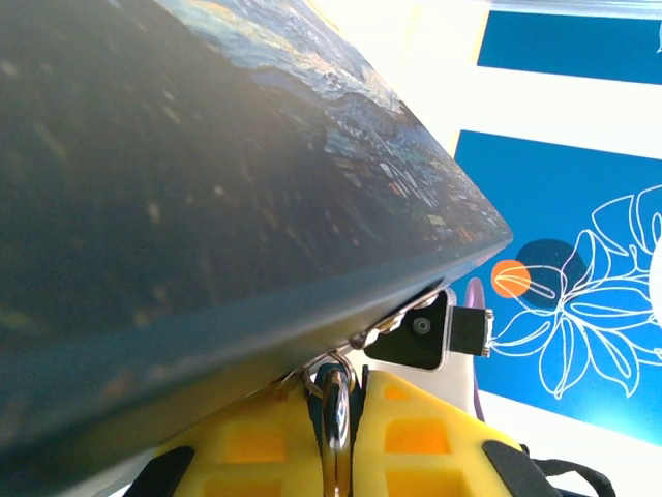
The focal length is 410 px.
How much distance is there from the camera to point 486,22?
0.689m

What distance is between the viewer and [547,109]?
656mm

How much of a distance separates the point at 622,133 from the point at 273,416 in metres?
0.749

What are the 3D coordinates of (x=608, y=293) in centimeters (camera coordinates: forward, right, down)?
(61.7, 42.5, 7.0)

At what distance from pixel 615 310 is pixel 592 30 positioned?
443 mm

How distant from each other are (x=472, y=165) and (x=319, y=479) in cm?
69.2

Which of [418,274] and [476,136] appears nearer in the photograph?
[418,274]

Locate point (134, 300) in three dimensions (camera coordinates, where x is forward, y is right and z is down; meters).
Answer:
(0.037, -0.018, 0.005)

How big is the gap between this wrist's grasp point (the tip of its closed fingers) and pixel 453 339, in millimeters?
121

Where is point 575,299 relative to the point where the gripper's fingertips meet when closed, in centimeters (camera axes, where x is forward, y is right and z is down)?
(53.6, 37.9, 4.6)

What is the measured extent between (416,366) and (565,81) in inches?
25.68

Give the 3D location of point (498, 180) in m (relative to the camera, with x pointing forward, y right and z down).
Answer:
(0.672, 0.276, -0.111)

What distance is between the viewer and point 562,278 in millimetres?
637

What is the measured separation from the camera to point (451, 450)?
0.205 ft

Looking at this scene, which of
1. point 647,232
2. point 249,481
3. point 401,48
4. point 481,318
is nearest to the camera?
point 249,481

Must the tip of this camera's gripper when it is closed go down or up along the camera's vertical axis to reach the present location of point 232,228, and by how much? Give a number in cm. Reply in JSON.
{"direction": "up", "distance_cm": 3.7}

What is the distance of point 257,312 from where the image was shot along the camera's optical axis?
0.149ft

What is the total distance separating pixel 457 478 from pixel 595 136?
731 mm

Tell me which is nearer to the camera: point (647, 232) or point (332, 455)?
point (332, 455)

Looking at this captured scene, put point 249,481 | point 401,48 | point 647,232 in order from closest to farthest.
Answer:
1. point 249,481
2. point 647,232
3. point 401,48

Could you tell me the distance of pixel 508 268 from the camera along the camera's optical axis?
2.165ft

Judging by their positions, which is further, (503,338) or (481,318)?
(503,338)

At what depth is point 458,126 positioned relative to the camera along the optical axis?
0.693m

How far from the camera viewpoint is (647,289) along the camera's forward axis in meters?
0.604

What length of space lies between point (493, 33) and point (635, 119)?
0.262m

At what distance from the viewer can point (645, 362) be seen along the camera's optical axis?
59.8cm

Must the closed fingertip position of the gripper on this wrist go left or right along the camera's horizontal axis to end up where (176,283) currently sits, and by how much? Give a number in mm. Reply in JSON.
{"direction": "left", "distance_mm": 17}
